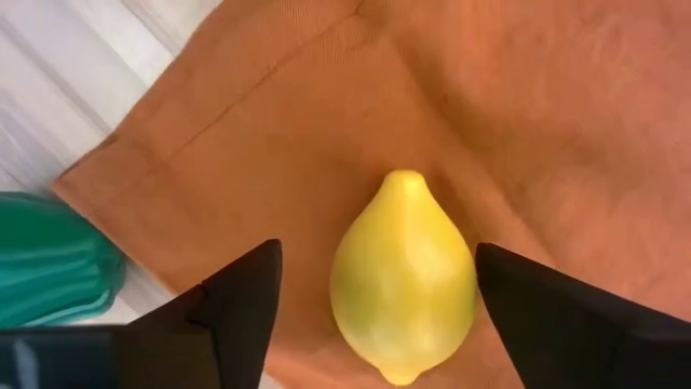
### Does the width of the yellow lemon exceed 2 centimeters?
Yes

